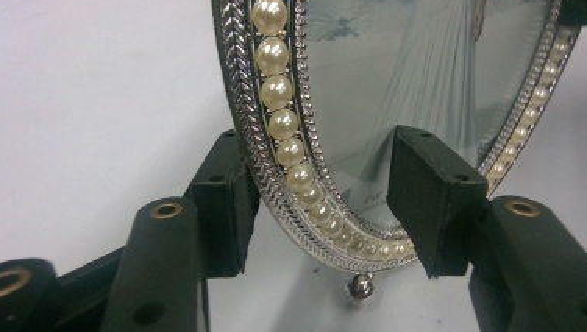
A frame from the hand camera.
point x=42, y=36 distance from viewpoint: 23.2 centimetres
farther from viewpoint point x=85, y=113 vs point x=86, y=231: point x=85, y=113
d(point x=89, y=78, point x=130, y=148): 6.8 centimetres
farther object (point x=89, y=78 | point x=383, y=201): point x=89, y=78
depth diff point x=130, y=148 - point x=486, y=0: 7.5 centimetres
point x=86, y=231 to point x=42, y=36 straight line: 16.4 centimetres
